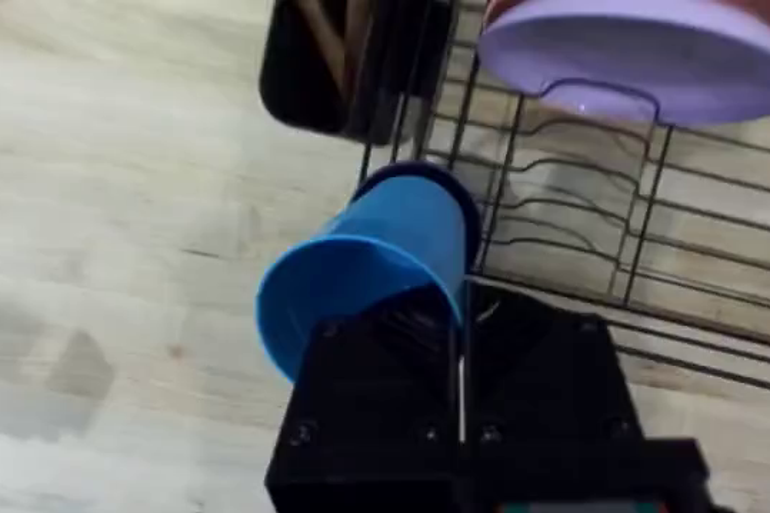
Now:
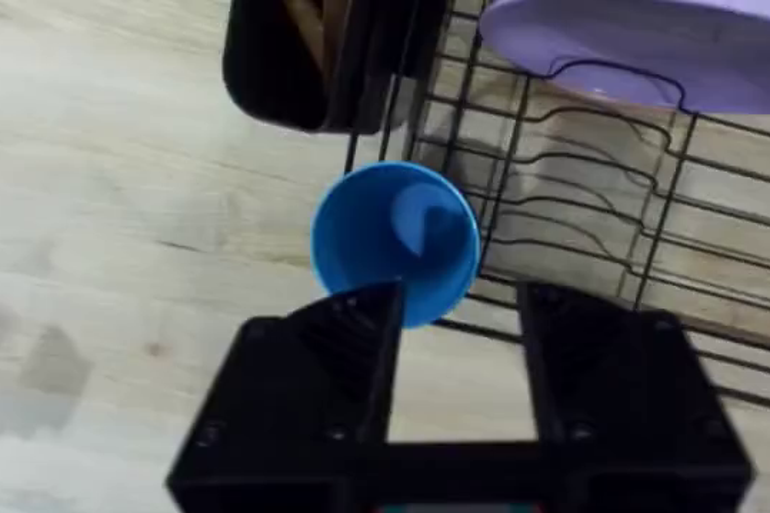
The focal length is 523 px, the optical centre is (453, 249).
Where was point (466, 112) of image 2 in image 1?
[466, 127]
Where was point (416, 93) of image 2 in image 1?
[422, 111]
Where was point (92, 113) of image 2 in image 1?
[127, 133]
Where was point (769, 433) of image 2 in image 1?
[756, 424]
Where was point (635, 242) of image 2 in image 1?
[622, 242]
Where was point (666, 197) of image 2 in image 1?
[648, 201]
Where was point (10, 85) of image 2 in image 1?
[54, 109]
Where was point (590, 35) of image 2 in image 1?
[574, 55]
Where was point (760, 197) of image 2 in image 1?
[734, 200]
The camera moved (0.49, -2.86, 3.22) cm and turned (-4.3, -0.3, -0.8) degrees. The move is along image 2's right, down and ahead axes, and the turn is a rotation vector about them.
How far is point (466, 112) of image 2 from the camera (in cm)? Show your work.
In image 1: (466, 127)
Lens distortion: small
Corrected for the turn = (466, 127) rotated by (4.3, 0.3, 0.8) degrees = (471, 85)
Shift in y = 85 − 112 = -27 px
Pixels from centre = 85 − 249 = -164 px
Depth = (focal length × move down − pixels from centre × move ahead) ÷ shift = (523 × (-2.86) − (-164) × 3.22) ÷ (-27) = (-1495.78 − (-528.08)) ÷ (-27) = -967.7 ÷ (-27) = 35.8 cm
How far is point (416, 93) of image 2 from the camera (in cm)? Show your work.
In image 1: (422, 111)
Lens distortion: small
Corrected for the turn = (422, 111) rotated by (4.3, 0.3, 0.8) degrees = (426, 68)
Shift in y = 68 − 93 = -25 px
Pixels from centre = 68 − 249 = -181 px
Depth = (focal length × move down − pixels from centre × move ahead) ÷ shift = (523 × (-2.86) − (-181) × 3.22) ÷ (-25) = (-1495.78 − (-582.82)) ÷ (-25) = -912.96 ÷ (-25) = 36.5 cm
